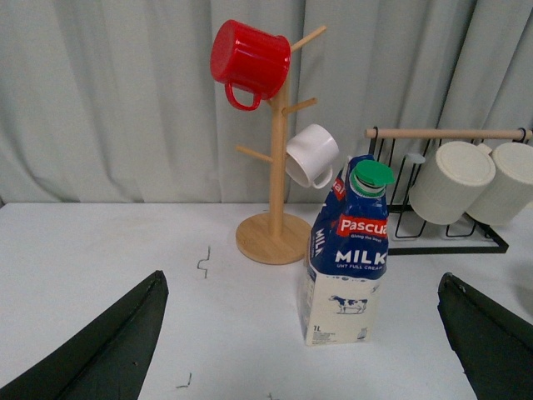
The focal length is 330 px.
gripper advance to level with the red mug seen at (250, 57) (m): 0.307
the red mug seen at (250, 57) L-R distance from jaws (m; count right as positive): -0.025
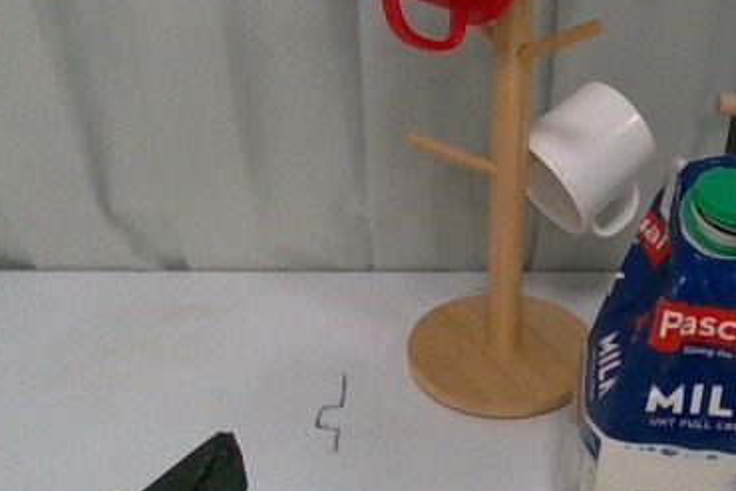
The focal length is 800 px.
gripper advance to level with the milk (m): 0.157
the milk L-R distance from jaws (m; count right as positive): 0.062
